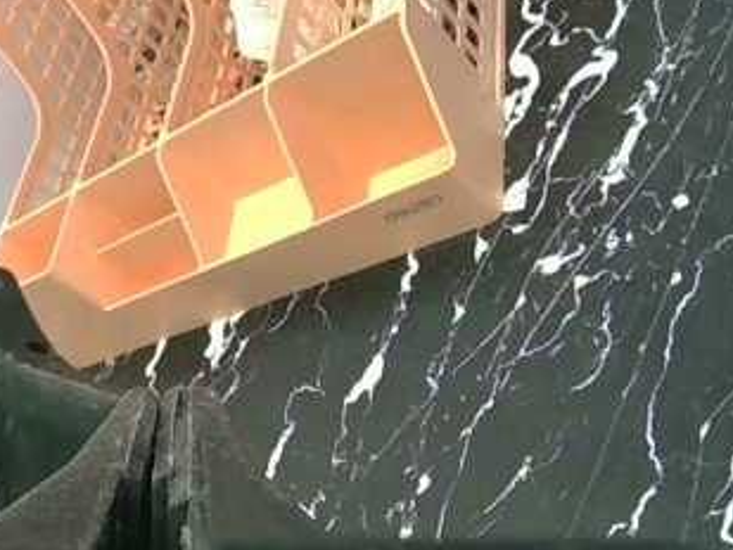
How far is pixel (684, 119) from where the picture was taken?
A) 0.420 meters B) 0.859 meters C) 1.229 meters D) 0.601 meters
-> A) 0.420 meters
Give the 3D distance separating pixel (428, 461) and pixel (86, 527).
A) 0.155 meters B) 0.074 meters C) 0.327 meters D) 0.035 meters
-> C) 0.327 meters
Depth check: is pixel (380, 145) in front of pixel (86, 527) from the camera's point of view?
A) No B) Yes
-> A) No
